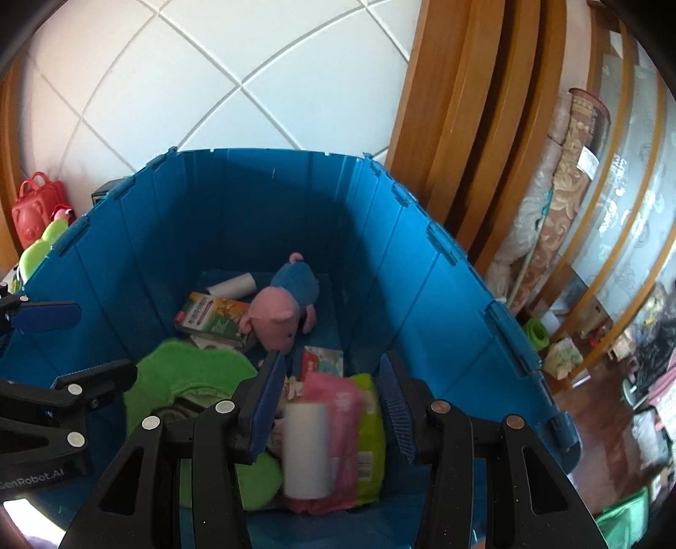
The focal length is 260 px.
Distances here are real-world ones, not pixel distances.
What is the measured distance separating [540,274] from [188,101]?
4.396 feet

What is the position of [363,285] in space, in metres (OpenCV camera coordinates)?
(0.046, -0.005, 0.405)

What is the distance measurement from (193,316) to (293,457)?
1.008ft

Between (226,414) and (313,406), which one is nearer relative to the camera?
(226,414)

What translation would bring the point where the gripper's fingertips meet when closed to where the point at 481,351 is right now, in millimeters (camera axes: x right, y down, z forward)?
(108, 10, 37)

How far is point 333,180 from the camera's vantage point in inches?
19.18

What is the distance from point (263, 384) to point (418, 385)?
5.7 centimetres

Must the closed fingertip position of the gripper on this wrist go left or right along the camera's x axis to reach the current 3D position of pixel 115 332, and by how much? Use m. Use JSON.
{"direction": "left", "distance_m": 0.258}

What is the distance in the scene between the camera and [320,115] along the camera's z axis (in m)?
0.59

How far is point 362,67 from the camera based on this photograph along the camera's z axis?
19.73 inches

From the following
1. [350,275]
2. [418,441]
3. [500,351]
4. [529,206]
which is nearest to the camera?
[418,441]

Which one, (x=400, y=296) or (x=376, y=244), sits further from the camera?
(x=376, y=244)

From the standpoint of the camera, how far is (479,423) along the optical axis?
65mm

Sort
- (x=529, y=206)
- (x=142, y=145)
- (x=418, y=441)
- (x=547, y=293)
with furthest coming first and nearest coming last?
(x=547, y=293)
(x=529, y=206)
(x=142, y=145)
(x=418, y=441)

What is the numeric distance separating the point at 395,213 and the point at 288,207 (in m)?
0.26

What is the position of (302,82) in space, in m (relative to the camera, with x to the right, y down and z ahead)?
(-0.080, -0.537, 0.518)

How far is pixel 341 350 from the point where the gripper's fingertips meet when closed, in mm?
328

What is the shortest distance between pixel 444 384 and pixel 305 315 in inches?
11.94

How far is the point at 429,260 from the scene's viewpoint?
243mm

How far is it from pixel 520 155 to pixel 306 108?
635 mm

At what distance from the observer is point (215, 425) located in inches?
2.62

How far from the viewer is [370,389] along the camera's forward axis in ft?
0.95

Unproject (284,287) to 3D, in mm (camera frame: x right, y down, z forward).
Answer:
(-84, -1, 438)

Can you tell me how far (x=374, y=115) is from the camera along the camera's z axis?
0.60m

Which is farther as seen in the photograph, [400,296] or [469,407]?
[400,296]

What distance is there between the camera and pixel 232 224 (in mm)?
506

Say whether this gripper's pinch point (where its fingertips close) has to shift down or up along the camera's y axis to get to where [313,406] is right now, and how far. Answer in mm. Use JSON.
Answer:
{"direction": "down", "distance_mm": 73}
